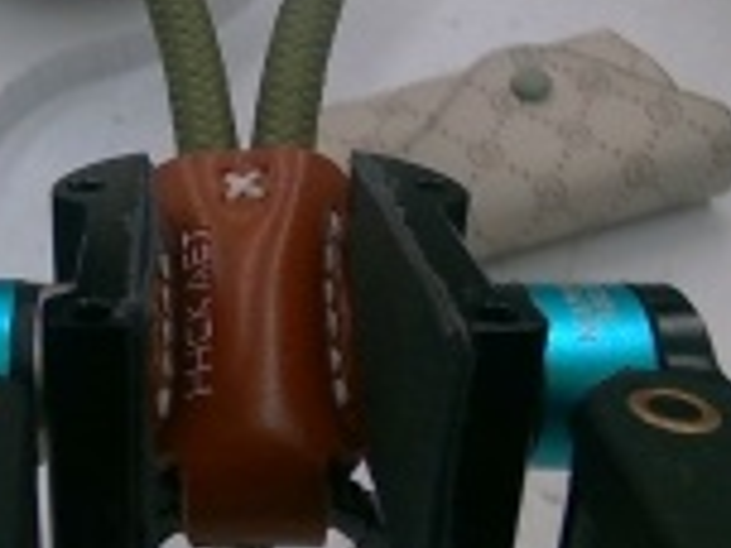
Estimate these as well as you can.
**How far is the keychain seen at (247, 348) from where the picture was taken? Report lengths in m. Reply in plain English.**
Around 0.096 m.

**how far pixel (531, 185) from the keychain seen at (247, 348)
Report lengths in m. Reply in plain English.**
0.184 m or so.

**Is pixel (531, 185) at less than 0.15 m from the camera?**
no

